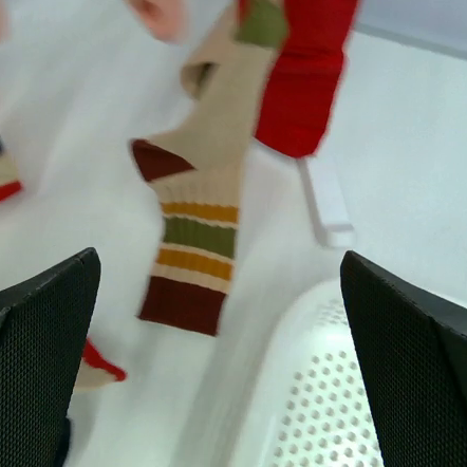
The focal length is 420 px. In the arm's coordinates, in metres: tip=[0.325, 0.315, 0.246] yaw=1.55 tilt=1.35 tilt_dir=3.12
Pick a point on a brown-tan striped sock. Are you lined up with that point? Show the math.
Brown-tan striped sock: at (190, 165)
Spot straight below the gripper: (217, 356)
Error right in the image: about -0.021 m
Error up in the image: about 0.114 m
Image right, in the arm's axes = (cos(yaw), sin(yaw)) = (cos(1.55), sin(1.55)) = (0.021, 1.000)
Image up, in the arm's axes = (-sin(yaw), cos(yaw)) = (-1.000, 0.021)
Move = error right * image right + error up * image up = -0.021 * (0.021, 1.000) + 0.114 * (-1.000, 0.021) = (-0.114, -0.019) m
Target = tip + move = (0.325, 0.315) + (-0.114, -0.019) = (0.211, 0.296) m
Distance to move = sqrt((-0.114)^2 + (-0.019)^2) = 0.116 m
Lined up (within 0.02 m)? 0.116 >= 0.02, so no
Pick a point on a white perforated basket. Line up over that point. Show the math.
White perforated basket: at (307, 414)
Spot straight below the gripper: (217, 356)
Error right in the image: about 0.074 m
Error up in the image: about -0.044 m
Image right, in the arm's axes = (cos(yaw), sin(yaw)) = (cos(1.55), sin(1.55)) = (0.021, 1.000)
Image up, in the arm's axes = (-sin(yaw), cos(yaw)) = (-1.000, 0.021)
Move = error right * image right + error up * image up = 0.074 * (0.021, 1.000) + (-0.044) * (-1.000, 0.021) = (0.046, 0.073) m
Target = tip + move = (0.325, 0.315) + (0.046, 0.073) = (0.371, 0.388) m
Distance to move = sqrt(0.046^2 + 0.073^2) = 0.086 m
Lined up already (within 0.02 m)? 0.086 >= 0.02, so no
